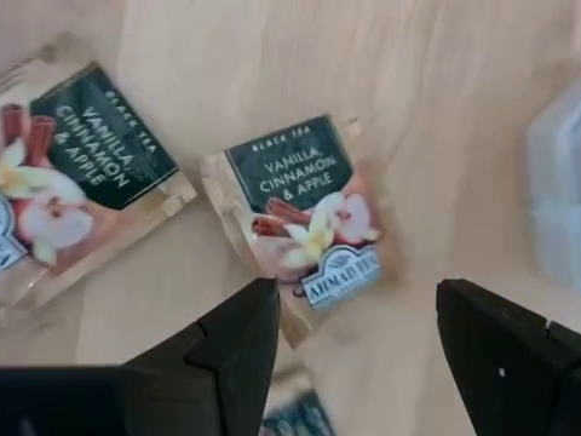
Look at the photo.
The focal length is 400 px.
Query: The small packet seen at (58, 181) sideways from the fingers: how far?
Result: left: 0.094 m
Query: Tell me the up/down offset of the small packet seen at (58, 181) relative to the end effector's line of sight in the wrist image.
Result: up: 0.024 m
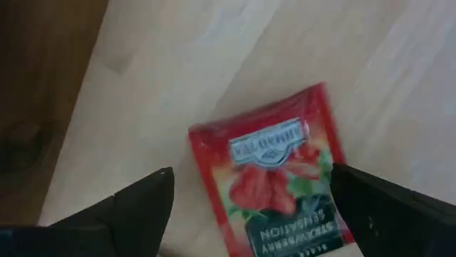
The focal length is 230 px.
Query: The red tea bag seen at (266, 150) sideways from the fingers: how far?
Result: right: 0.007 m
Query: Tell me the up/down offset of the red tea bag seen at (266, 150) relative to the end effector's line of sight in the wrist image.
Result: up: 0.009 m
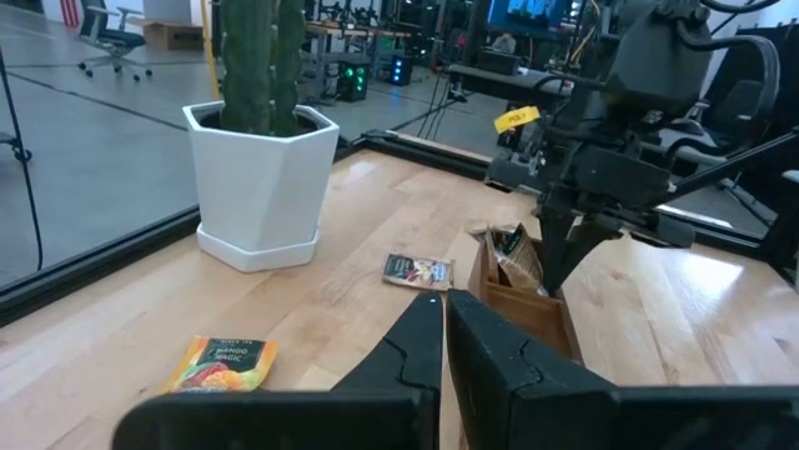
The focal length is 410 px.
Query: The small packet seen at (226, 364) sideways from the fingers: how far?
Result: left: 0.135 m
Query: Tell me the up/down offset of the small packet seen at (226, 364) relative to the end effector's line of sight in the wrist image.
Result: down: 0.131 m
